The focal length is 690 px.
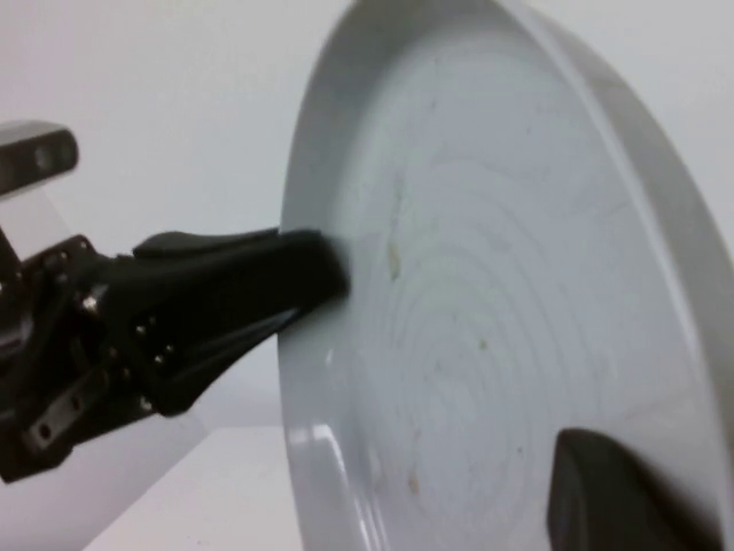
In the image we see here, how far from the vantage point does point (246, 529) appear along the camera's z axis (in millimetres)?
887

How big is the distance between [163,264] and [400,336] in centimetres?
7.2

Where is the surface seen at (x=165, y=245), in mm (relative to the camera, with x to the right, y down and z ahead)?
(-60, -14, 211)

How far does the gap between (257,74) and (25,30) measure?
14.02 inches

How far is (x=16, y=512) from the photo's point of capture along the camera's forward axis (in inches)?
43.99

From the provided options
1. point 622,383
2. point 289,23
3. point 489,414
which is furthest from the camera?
point 289,23

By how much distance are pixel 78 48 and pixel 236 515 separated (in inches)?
24.13

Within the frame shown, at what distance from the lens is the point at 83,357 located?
0.656 ft

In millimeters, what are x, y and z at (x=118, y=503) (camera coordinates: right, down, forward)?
(-411, 356, 1171)

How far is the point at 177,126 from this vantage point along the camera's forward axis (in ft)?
2.621

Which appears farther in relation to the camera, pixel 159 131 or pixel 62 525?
pixel 62 525

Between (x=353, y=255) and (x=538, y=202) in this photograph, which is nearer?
(x=538, y=202)

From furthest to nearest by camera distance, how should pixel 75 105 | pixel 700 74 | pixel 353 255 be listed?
pixel 75 105, pixel 700 74, pixel 353 255

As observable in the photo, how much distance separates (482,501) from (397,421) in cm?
4.6

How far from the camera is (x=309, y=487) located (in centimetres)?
23.0

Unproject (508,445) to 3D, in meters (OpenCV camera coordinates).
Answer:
(0.032, 0.035, 0.157)

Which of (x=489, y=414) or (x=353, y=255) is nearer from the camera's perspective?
(x=489, y=414)

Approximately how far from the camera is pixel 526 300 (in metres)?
0.145

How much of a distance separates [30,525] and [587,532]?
1.237m

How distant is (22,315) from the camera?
195 millimetres

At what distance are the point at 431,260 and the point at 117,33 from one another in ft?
2.381

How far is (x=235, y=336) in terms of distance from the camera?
0.218 meters

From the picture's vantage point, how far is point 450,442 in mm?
182
